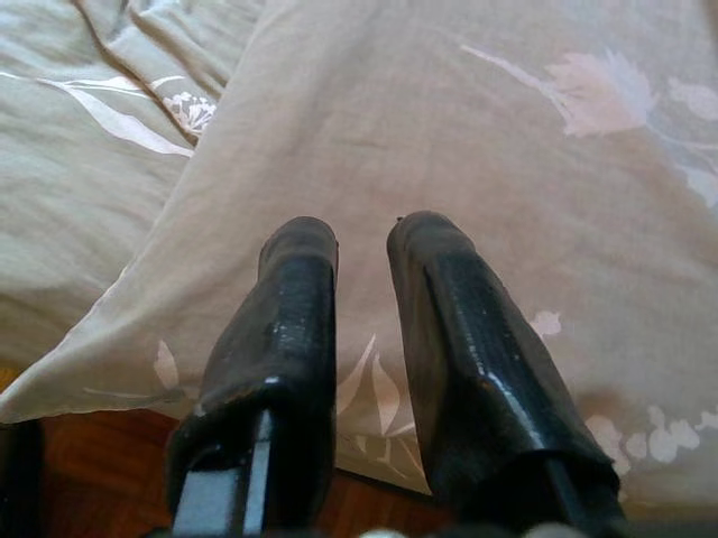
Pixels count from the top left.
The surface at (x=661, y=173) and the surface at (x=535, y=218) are 6.5 cm apart.
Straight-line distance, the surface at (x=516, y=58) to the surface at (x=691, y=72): 8.5 cm.
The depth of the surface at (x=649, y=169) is 20.3 cm.
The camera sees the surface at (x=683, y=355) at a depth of 18.7 cm.
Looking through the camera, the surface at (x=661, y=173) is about 20.3 cm away.
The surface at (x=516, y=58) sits 20.8 cm from the camera.
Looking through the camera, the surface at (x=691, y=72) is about 21.3 cm away.
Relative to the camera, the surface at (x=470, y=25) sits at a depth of 21.0 cm.
